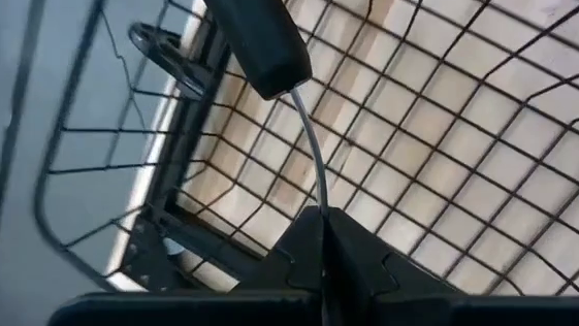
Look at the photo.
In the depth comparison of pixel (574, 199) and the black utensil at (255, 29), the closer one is the black utensil at (255, 29).
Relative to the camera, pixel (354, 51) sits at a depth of 0.239 meters.
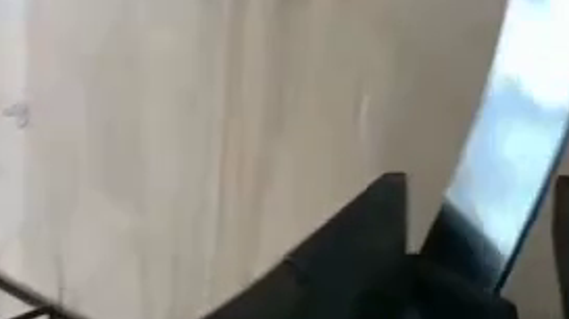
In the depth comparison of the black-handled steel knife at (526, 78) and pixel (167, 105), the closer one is the black-handled steel knife at (526, 78).
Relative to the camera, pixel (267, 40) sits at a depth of 0.132 meters.
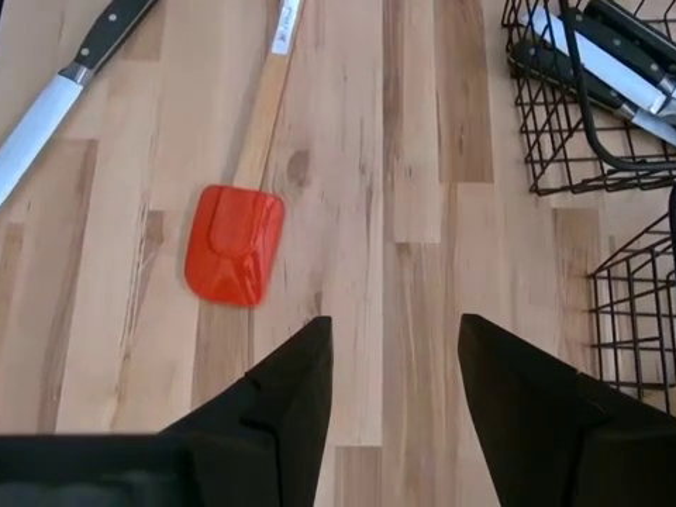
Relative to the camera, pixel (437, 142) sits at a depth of 0.361 meters.
